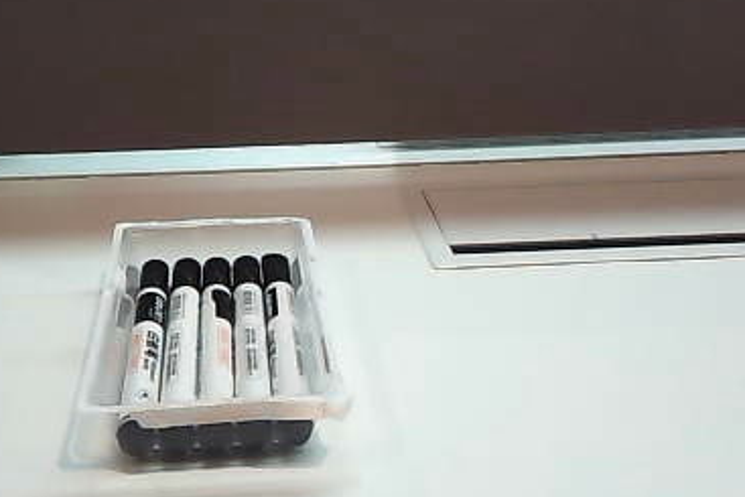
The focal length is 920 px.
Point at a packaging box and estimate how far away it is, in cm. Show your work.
Position in the image: (96, 378)
Edges: (88, 345), (330, 338)
Span in the image = √((330 - 88)² + (345 - 338)²) = 242 px
Actual span ≈ 10.4 cm
Distance = focal length · actual span / span in the image = 920 · 10.4 / 242 = 39.5 cm
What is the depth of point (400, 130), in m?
0.621
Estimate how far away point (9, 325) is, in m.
0.460
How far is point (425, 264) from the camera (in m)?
0.509
